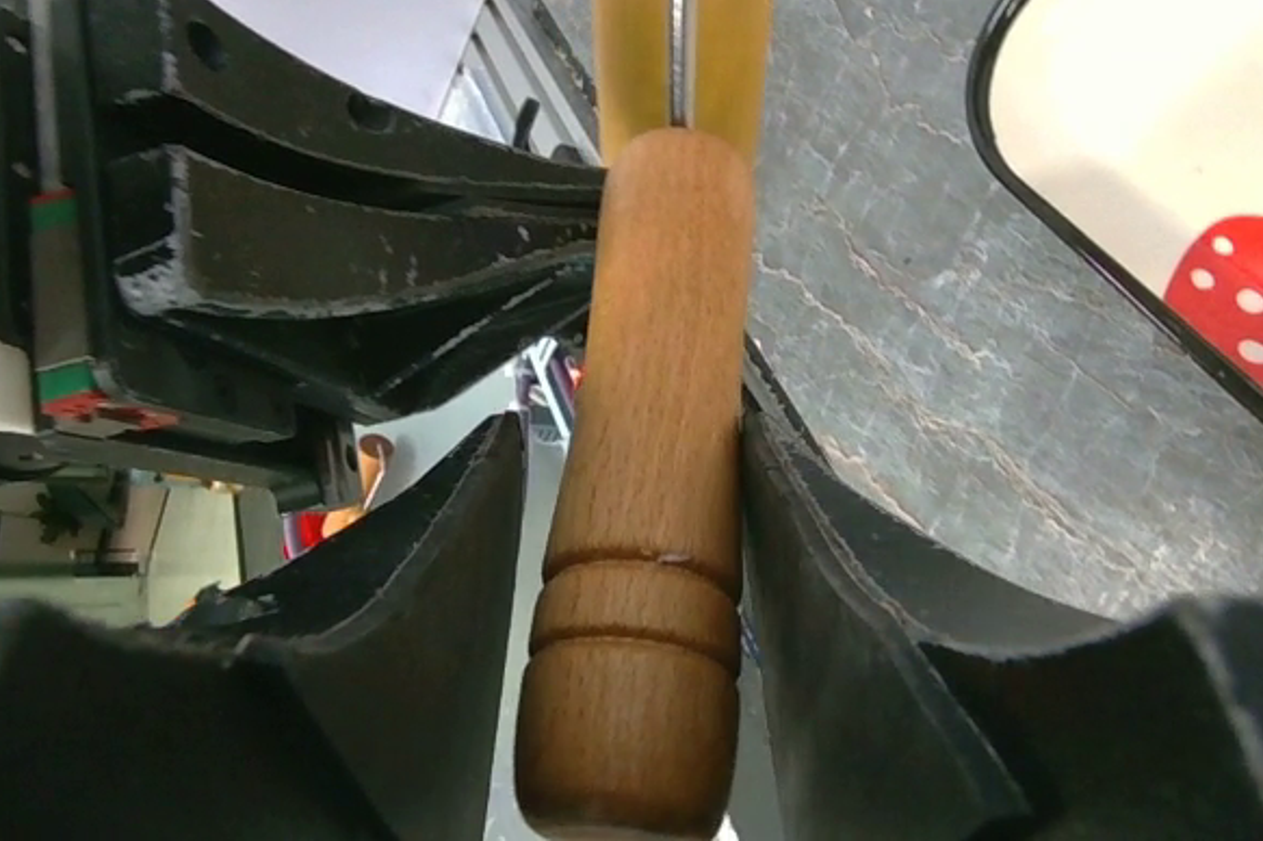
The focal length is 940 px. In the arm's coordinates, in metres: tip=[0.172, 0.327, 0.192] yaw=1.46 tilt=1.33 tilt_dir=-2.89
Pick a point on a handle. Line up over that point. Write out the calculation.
Handle: at (627, 720)
Where the gripper would land: (1195, 485)
Offset right in the picture ≈ 0.027 m, ignoring height (the point only appears left of the landing spot because of the viewpoint)
Offset up in the picture ≈ -0.038 m
Picture right, in the arm's axes = (cos(yaw), sin(yaw)) = (cos(1.46), sin(1.46)) = (0.111, 0.994)
Picture up, in the arm's axes = (-sin(yaw), cos(yaw)) = (-0.994, 0.111)
Move = offset right × picture right + offset up × picture up = 0.027 × (0.111, 0.994) + (-0.038) × (-0.994, 0.111) = (0.041, 0.023) m
Target = tip + move = (0.172, 0.327) + (0.041, 0.023) = (0.213, 0.350) m
Length of the move = √(0.041² + 0.023²) = 0.047 m
Lined up already (within 0.02 m)? 0.047 ≥ 0.02, so no
